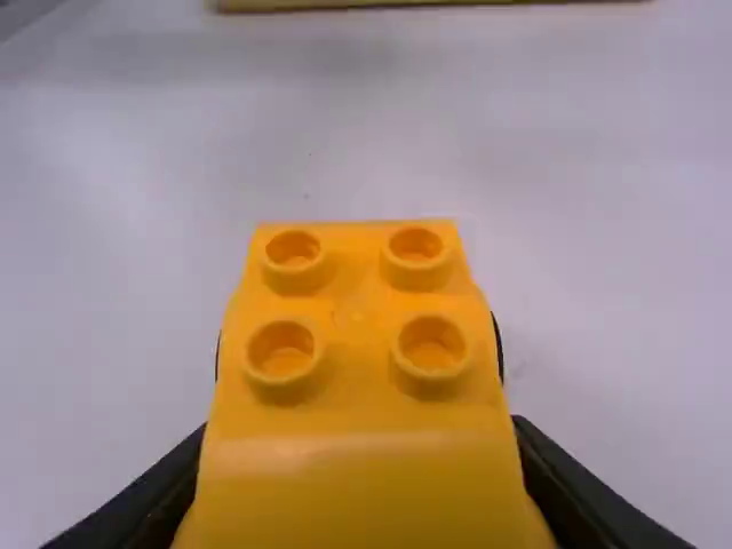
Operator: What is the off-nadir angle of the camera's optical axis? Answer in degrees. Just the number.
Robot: 45
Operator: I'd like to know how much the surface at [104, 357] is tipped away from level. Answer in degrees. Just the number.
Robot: 0
